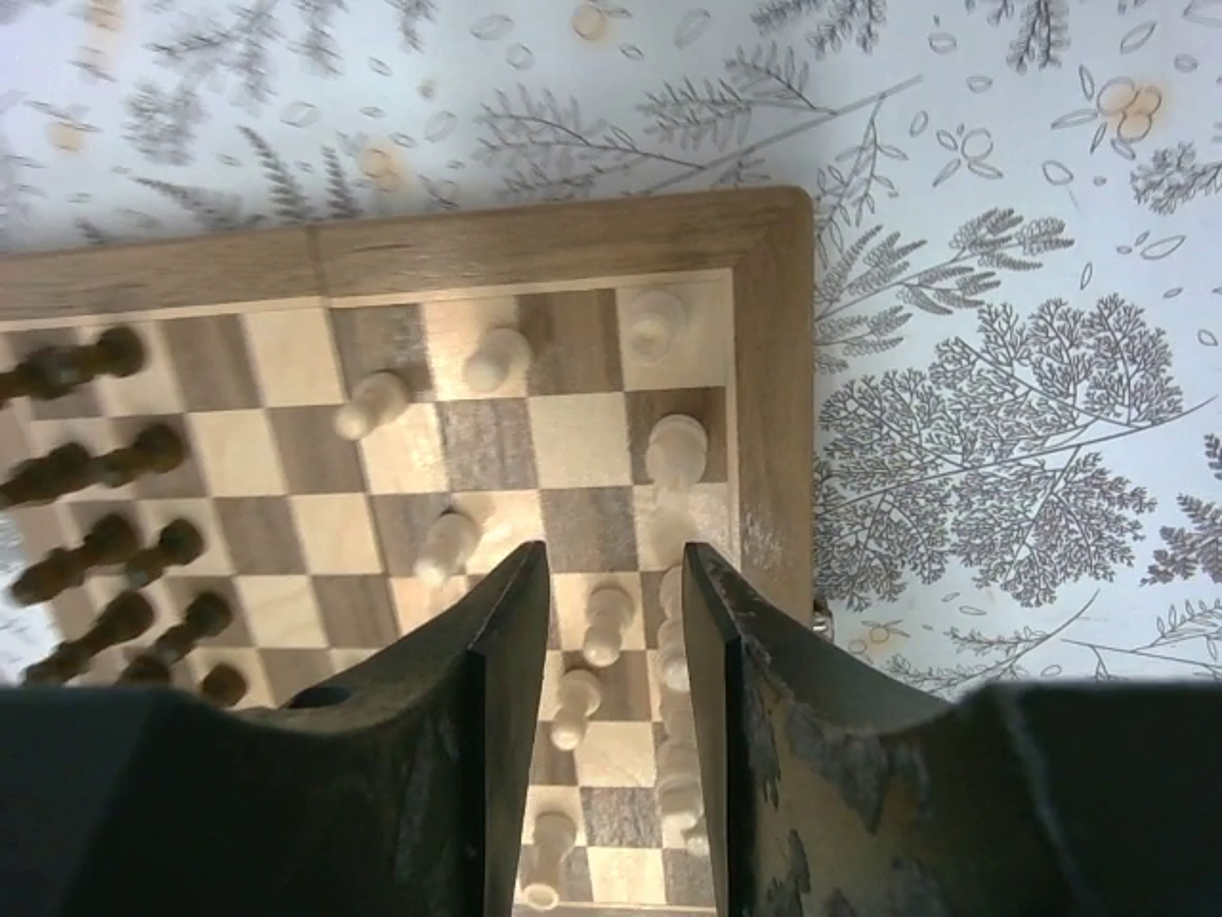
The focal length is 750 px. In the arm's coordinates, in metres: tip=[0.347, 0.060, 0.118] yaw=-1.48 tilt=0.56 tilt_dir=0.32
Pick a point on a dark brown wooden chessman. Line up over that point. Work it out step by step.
Dark brown wooden chessman: pixel (125, 619)
Spot straight below the gripper: (647, 458)
Error right in the image ~ -0.189 m
Error up in the image ~ -0.070 m
Image right, in the arm's axes = (cos(yaw), sin(yaw)) = (cos(-1.48), sin(-1.48)) = (0.091, -0.996)
Image up, in the arm's axes = (-sin(yaw), cos(yaw)) = (0.996, 0.091)
Move = error right * image right + error up * image up = -0.189 * (0.091, -0.996) + (-0.070) * (0.996, 0.091) = (-0.087, 0.182) m
Goal = tip + move = (0.347, 0.060) + (-0.087, 0.182) = (0.260, 0.242) m
Distance to move = sqrt((-0.087)**2 + 0.182**2) = 0.202 m
Lined up to begin with (within 0.02 m)? 0.202 >= 0.02, so no
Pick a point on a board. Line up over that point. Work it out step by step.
Board: pixel (312, 516)
Spot straight below the gripper: (647, 458)
Error right in the image ~ -0.116 m
Error up in the image ~ -0.031 m
Image right, in the arm's axes = (cos(yaw), sin(yaw)) = (cos(-1.48), sin(-1.48)) = (0.091, -0.996)
Image up, in the arm's axes = (-sin(yaw), cos(yaw)) = (0.996, 0.091)
Move = error right * image right + error up * image up = -0.116 * (0.091, -0.996) + (-0.031) * (0.996, 0.091) = (-0.041, 0.113) m
Goal = tip + move = (0.347, 0.060) + (-0.041, 0.113) = (0.306, 0.173) m
Distance to move = sqrt((-0.041)**2 + 0.113**2) = 0.120 m
Lined up to begin with (within 0.02 m)? 0.120 >= 0.02, so no
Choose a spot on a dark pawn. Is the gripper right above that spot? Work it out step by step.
Dark pawn: pixel (111, 539)
Spot straight below the gripper: (647, 458)
Error right in the image ~ -0.187 m
Error up in the image ~ -0.039 m
Image right, in the arm's axes = (cos(yaw), sin(yaw)) = (cos(-1.48), sin(-1.48)) = (0.091, -0.996)
Image up, in the arm's axes = (-sin(yaw), cos(yaw)) = (0.996, 0.091)
Move = error right * image right + error up * image up = -0.187 * (0.091, -0.996) + (-0.039) * (0.996, 0.091) = (-0.056, 0.183) m
Goal = tip + move = (0.347, 0.060) + (-0.056, 0.183) = (0.291, 0.243) m
Distance to move = sqrt((-0.056)**2 + 0.183**2) = 0.191 m
Lined up (within 0.02 m)? 0.191 >= 0.02, so no
